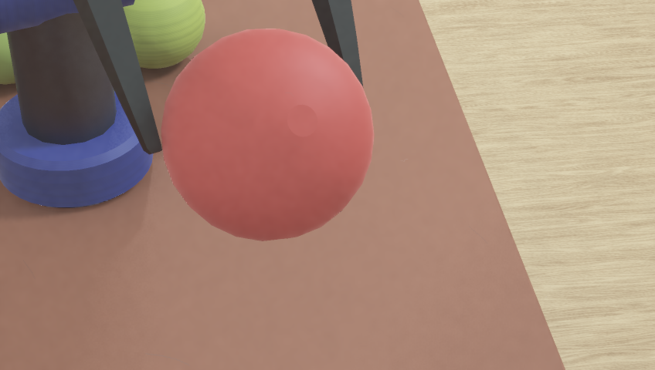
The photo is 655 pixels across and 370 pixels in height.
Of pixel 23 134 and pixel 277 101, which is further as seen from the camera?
pixel 23 134

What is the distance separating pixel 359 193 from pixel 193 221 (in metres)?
0.101

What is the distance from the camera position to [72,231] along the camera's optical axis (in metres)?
0.674

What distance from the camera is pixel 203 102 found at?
358 mm

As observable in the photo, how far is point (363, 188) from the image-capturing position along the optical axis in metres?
0.710

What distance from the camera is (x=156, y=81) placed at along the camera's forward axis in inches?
31.34

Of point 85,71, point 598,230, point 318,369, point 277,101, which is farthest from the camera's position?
point 598,230

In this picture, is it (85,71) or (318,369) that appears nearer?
(318,369)

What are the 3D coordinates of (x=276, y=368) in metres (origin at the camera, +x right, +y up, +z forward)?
(-0.026, -0.093, 0.595)

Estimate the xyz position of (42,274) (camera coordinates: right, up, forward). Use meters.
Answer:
(-0.157, -0.049, 0.646)

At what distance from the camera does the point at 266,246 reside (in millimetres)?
667

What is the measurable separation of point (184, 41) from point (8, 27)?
0.582 feet

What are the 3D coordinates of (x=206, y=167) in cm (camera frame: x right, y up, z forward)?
(-3.7, 0.5, 35.8)

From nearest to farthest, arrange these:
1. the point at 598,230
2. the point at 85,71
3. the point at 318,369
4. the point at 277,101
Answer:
the point at 277,101
the point at 318,369
the point at 85,71
the point at 598,230

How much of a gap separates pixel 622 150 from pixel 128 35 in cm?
162.6

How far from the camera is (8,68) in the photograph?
755 mm

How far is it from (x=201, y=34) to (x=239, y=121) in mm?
454

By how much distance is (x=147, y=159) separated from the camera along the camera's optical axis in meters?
0.707

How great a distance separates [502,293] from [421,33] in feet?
0.890

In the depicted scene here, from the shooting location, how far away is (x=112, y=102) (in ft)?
2.265

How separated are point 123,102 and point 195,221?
1.025 feet

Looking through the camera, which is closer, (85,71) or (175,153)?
(175,153)

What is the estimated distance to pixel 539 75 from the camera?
2071 mm
